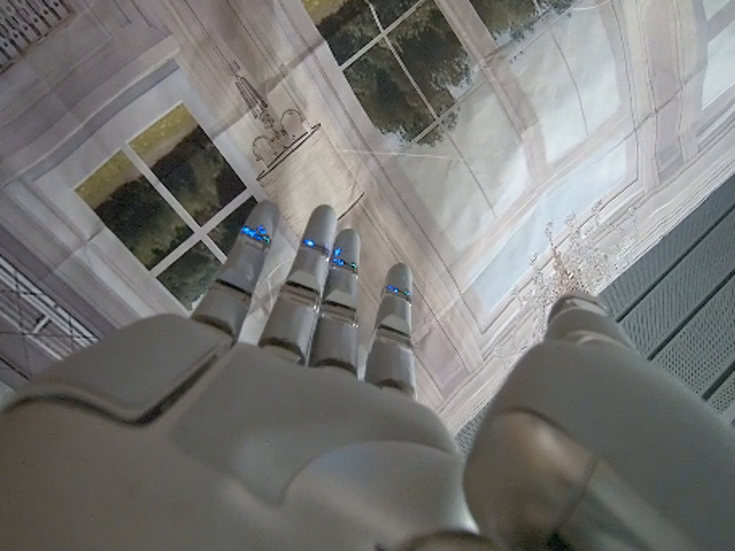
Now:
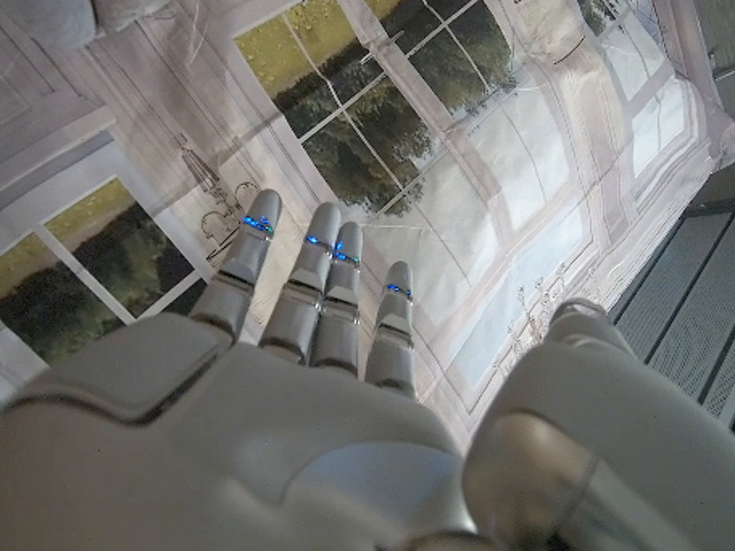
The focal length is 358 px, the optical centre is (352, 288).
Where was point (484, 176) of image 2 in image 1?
[521, 106]
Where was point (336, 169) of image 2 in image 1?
[374, 97]
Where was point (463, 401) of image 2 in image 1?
[477, 322]
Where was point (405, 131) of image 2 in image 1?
[444, 58]
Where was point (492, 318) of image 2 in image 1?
[515, 249]
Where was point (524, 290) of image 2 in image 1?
[553, 225]
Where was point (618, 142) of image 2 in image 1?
[686, 68]
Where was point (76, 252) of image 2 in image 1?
[153, 168]
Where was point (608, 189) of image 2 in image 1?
[665, 122]
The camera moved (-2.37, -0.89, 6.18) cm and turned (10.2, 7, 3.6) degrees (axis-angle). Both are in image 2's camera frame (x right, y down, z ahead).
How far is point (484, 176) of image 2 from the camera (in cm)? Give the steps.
Match in image 1: (521, 106)
Lens distortion: small, but non-square pixels can throw off triangulation
Depth ≈ 50.3 cm
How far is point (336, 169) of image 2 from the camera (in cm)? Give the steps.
Match in image 1: (374, 97)
Lens distortion: small, but non-square pixels can throw off triangulation
Depth ≈ 47.1 cm
